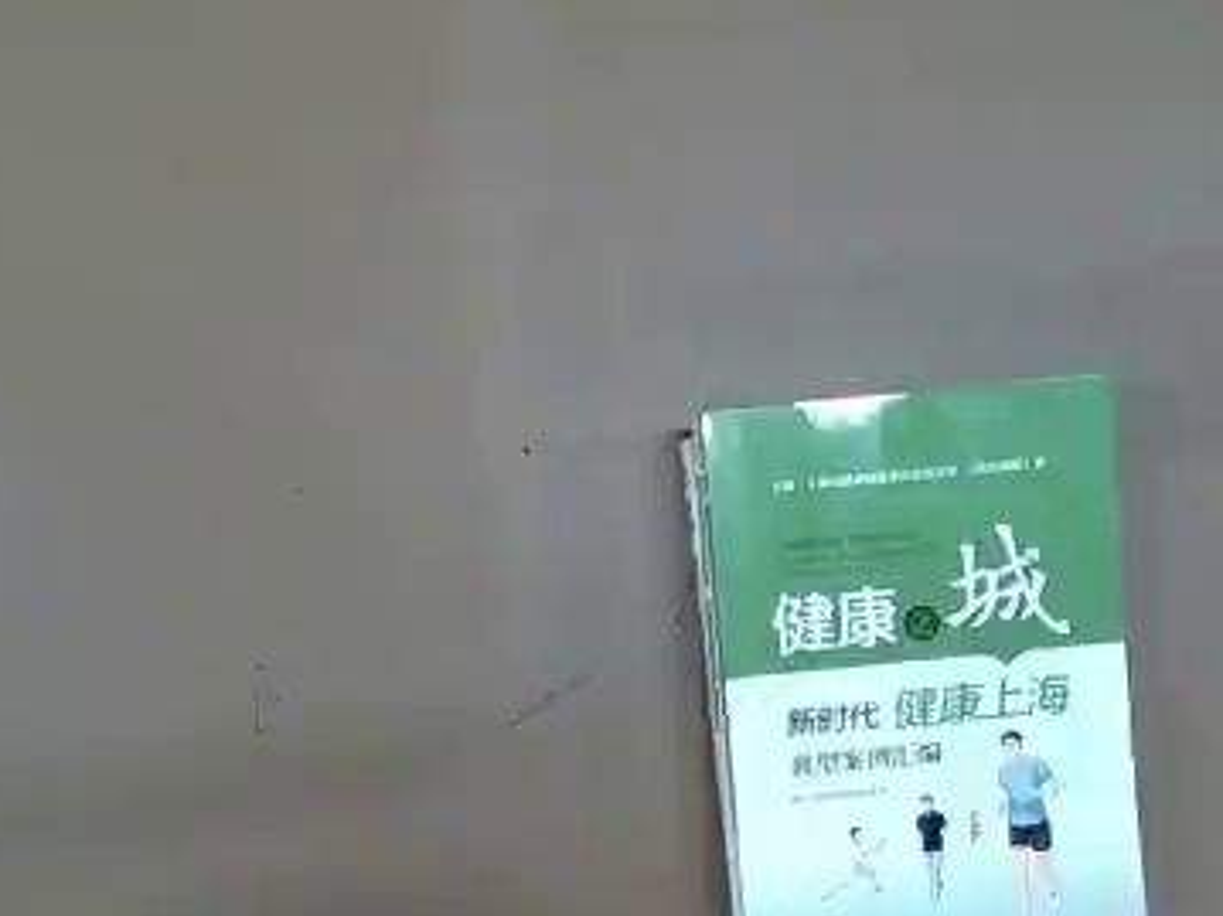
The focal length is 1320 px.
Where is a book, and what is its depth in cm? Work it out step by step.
Pixel: (911, 621)
Endpoints: (709, 692), (1126, 656)
Span in pixels = √((1126 − 709)² + (692 − 656)²) = 419 px
Real span ≈ 17.8 cm
Depth = focal length × real span ÷ span in pixels = 1320 × 17.8 ÷ 419 = 56.1 cm
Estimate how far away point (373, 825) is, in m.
0.603
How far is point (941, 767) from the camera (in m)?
0.561
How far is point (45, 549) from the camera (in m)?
0.595
